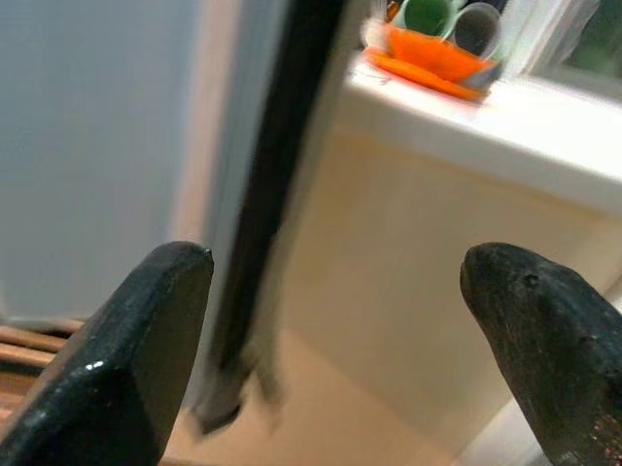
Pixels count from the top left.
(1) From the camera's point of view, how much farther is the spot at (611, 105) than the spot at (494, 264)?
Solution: Around 0.710 meters.
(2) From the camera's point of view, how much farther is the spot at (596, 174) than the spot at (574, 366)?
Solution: Around 0.347 meters.
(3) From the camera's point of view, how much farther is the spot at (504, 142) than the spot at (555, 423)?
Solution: Around 0.334 meters.
